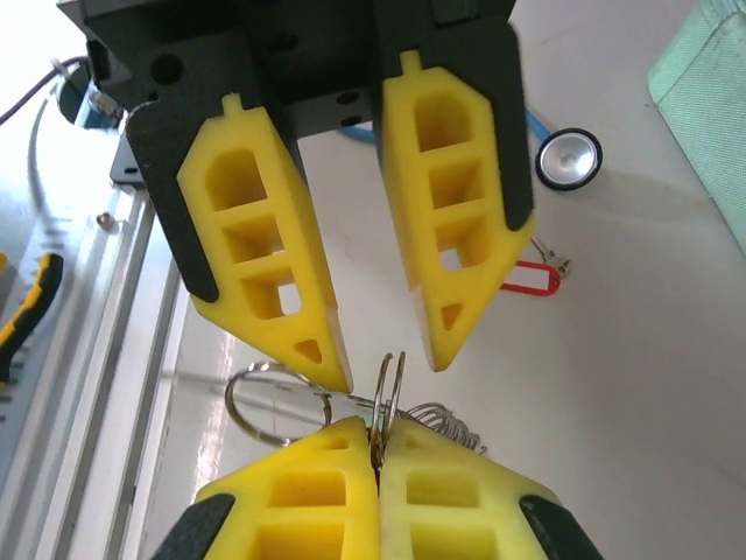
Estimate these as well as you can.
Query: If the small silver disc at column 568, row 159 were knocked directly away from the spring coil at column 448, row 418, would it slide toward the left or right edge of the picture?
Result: right
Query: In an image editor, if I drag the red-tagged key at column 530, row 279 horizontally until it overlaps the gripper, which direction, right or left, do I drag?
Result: left
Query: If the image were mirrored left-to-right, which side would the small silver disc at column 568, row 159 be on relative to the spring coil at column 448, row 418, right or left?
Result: left
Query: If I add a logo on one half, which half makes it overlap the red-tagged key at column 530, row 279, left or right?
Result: right
